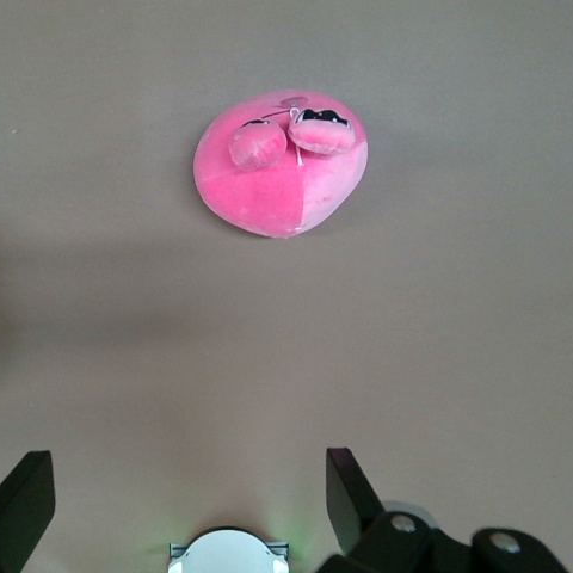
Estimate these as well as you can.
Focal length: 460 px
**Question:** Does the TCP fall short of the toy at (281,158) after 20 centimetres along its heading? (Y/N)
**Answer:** Y

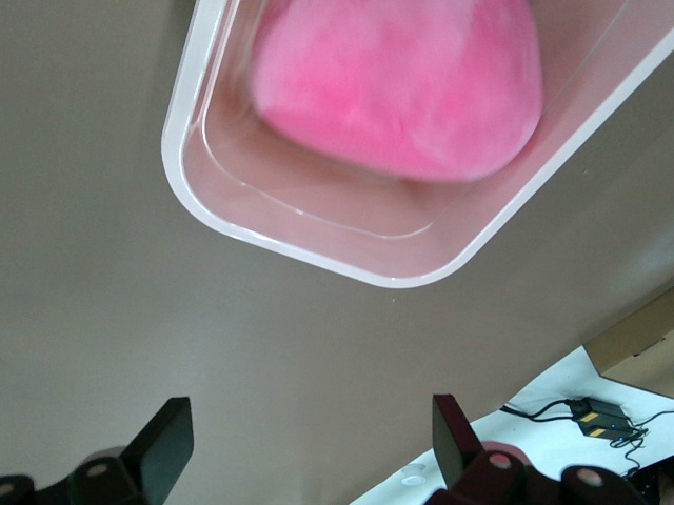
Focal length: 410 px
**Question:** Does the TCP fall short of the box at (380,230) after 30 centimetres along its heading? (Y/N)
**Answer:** N

